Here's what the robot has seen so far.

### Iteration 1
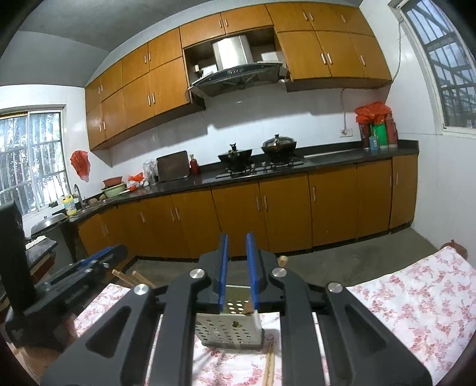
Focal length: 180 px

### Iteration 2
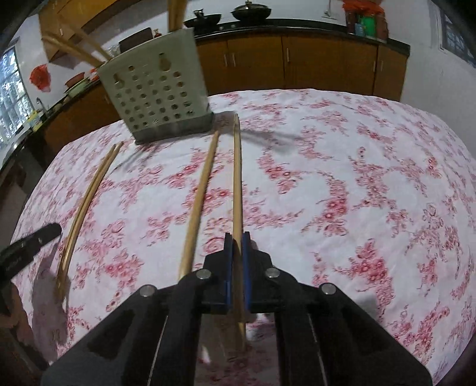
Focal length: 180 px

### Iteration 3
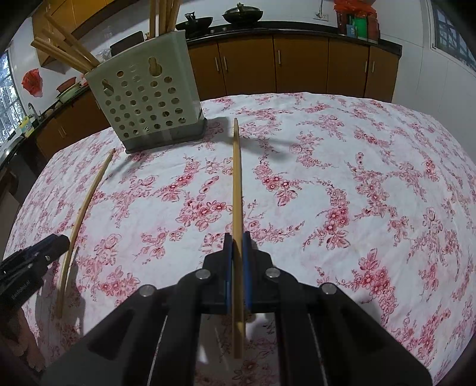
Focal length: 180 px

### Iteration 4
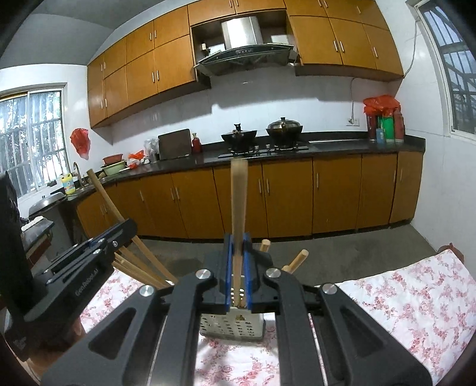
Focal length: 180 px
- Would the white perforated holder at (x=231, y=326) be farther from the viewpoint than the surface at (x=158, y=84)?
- no
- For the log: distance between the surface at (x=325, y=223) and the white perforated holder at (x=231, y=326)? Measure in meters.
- about 1.38 metres
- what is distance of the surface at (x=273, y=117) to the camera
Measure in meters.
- about 1.69 metres
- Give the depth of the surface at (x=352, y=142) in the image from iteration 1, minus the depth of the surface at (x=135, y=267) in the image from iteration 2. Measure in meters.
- 1.50 metres
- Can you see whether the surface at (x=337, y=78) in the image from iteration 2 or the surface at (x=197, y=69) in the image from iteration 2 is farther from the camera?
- the surface at (x=337, y=78) in the image from iteration 2
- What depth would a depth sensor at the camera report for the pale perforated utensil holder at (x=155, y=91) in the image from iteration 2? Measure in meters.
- about 0.19 metres
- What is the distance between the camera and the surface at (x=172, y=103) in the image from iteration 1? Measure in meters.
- about 1.50 metres
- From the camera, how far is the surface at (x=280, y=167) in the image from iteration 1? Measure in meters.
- about 1.42 metres
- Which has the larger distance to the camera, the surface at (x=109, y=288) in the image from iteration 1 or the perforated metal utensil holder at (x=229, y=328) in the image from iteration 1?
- the surface at (x=109, y=288) in the image from iteration 1
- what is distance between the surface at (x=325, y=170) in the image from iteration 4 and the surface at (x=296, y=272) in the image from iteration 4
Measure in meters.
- about 0.78 metres
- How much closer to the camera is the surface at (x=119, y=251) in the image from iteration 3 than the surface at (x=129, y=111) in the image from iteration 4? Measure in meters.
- 1.62 metres
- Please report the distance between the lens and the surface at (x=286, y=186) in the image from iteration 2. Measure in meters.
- about 0.16 metres
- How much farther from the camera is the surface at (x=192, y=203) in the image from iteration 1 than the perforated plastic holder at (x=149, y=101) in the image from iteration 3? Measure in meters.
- 1.32 metres
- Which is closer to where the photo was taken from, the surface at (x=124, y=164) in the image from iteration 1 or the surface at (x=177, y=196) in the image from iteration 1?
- the surface at (x=177, y=196) in the image from iteration 1
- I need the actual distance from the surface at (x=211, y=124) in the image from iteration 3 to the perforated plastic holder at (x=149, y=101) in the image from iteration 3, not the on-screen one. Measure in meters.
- about 0.10 metres
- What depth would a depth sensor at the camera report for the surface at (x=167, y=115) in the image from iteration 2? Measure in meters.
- about 0.22 metres
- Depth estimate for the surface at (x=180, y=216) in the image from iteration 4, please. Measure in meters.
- about 1.63 metres
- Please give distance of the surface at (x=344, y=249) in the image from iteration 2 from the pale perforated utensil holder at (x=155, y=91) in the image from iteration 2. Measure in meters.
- about 0.26 metres
